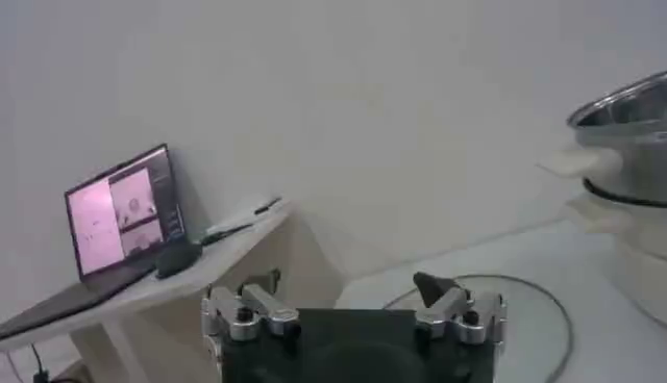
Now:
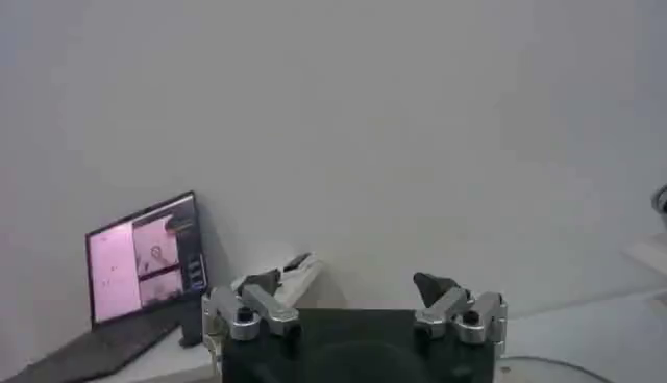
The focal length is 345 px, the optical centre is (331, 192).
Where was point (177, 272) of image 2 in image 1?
[156, 222]
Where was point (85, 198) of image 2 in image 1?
[59, 157]
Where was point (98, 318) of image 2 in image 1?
[85, 270]
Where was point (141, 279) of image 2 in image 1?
[122, 231]
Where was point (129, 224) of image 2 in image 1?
[106, 180]
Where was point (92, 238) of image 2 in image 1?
[71, 196]
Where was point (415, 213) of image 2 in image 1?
[376, 152]
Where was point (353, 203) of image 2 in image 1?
[318, 146]
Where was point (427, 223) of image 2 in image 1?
[388, 161]
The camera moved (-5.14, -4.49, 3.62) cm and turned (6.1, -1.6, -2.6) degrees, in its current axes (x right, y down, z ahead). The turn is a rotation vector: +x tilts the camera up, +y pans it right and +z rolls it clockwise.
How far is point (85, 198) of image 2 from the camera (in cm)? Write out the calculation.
Same point in image 1: (59, 157)
Lens distortion: small
Corrected for the turn = (59, 157) rotated by (-6.1, 1.6, 2.6) degrees = (77, 182)
Disparity in y = 182 - 198 = -16 px
Pixels from centre = 182 - 192 = -10 px
Depth = (focal length · move down - pixels from centre · move ahead) / disparity = (345 · (-4.49) - (-10) · 3.62) / (-16) = (-1549.05 - (-36.2)) / (-16) = -1512.85 / (-16) = 94.6 cm
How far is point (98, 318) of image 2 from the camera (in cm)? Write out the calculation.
Same point in image 1: (85, 270)
Lens distortion: small
Corrected for the turn = (85, 270) rotated by (-6.1, 1.6, 2.6) degrees = (88, 296)
Disparity in y = 296 - 318 = -22 px
Pixels from centre = 296 - 192 = 104 px
Depth = (focal length · move down - pixels from centre · move ahead) / disparity = (345 · (-4.49) - 104 · 3.62) / (-22) = (-1549.05 - 376.48) / (-22) = -1925.53 / (-22) = 87.5 cm
